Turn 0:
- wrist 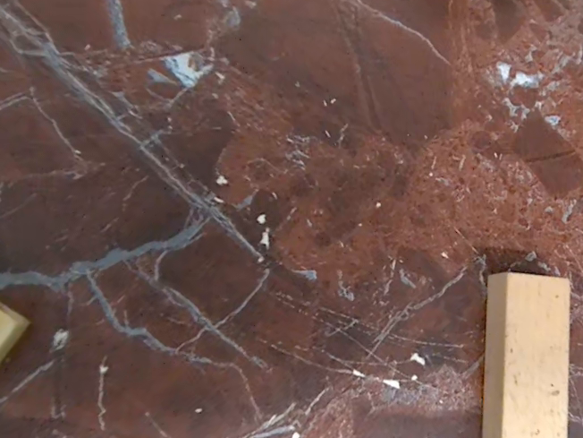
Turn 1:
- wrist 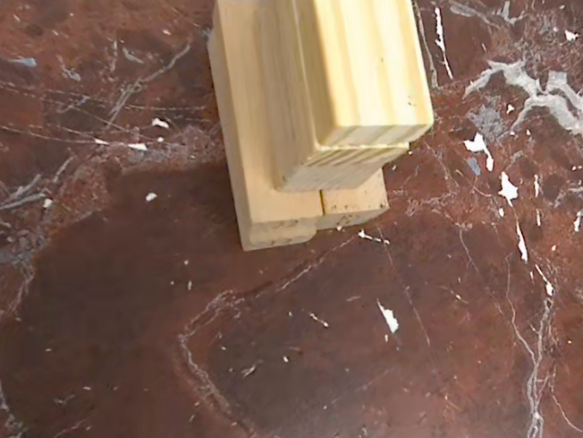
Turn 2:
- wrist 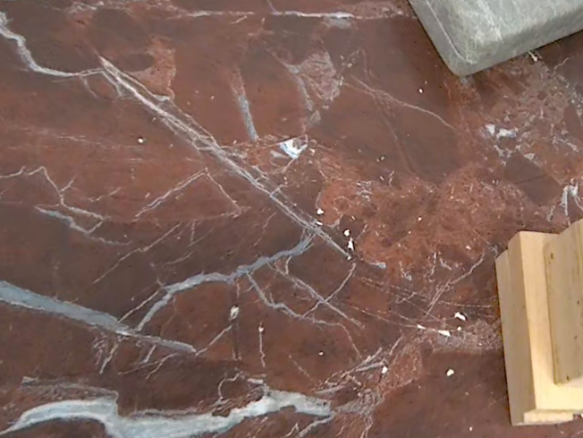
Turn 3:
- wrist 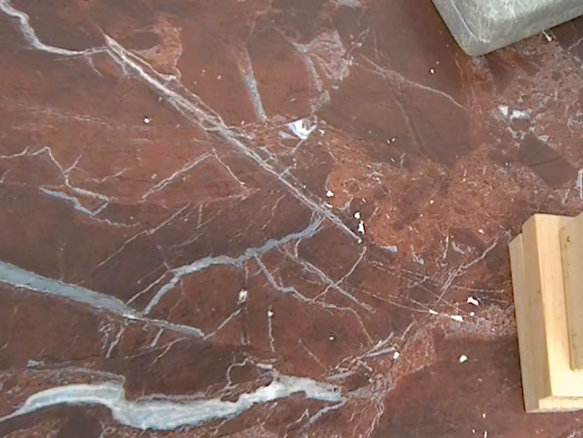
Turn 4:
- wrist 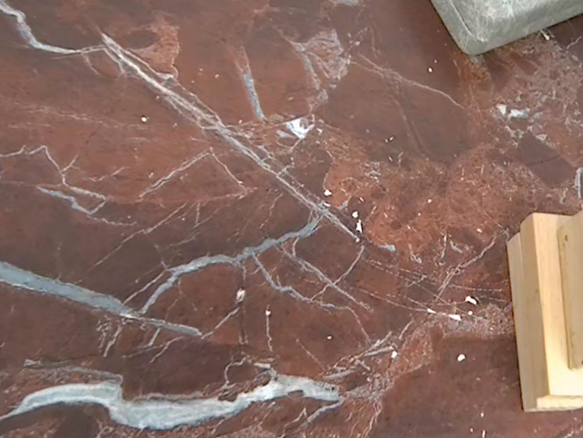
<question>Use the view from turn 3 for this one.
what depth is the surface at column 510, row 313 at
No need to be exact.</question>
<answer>10 in</answer>
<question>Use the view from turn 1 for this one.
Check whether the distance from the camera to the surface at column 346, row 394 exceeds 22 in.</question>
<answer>nope</answer>
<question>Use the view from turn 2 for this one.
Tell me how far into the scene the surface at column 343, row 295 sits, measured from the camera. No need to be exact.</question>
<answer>11 in</answer>
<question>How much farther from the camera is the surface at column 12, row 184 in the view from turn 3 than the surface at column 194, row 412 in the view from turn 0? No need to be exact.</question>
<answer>4 in</answer>
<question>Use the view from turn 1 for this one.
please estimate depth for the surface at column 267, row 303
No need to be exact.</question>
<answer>9 in</answer>
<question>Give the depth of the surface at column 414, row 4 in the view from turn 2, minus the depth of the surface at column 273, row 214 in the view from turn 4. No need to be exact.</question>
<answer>2 in</answer>
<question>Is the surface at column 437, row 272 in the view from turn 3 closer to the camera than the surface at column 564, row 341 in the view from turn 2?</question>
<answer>nope</answer>
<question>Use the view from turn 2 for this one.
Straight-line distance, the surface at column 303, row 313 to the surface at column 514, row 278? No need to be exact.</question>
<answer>4 in</answer>
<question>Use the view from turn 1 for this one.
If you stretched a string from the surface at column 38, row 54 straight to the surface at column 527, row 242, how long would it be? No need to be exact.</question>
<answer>8 in</answer>
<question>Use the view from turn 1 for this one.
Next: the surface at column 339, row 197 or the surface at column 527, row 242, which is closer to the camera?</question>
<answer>the surface at column 339, row 197</answer>
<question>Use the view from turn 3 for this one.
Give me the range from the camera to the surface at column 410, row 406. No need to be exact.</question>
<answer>10 in</answer>
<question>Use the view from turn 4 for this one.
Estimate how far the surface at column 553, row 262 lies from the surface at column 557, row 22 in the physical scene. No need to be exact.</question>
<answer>6 in</answer>
